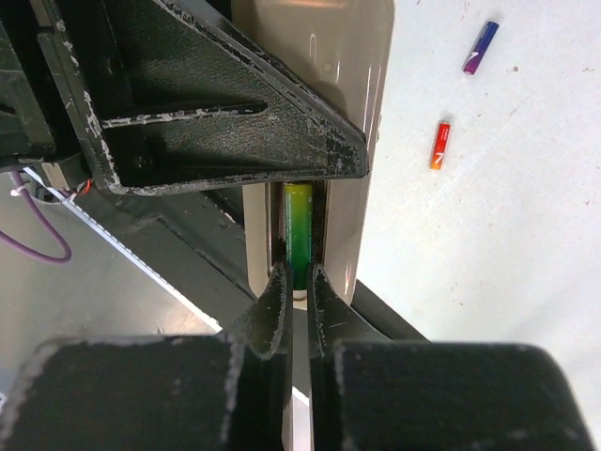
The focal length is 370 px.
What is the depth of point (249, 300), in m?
0.433
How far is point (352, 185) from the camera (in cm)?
13.4
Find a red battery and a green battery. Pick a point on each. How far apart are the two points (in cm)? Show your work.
Red battery: at (443, 127), depth ~ 34.2 cm
Green battery: at (297, 193), depth ~ 13.1 cm
Difference across the image ~ 15.6 cm
Depth difference = 34.2 - 13.1 = 21.1 cm
Distance = sqrt(difference across the image**2 + depth difference**2) = sqrt(15.6**2 + 21.1**2) = 26.2 cm
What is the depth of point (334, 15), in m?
0.102
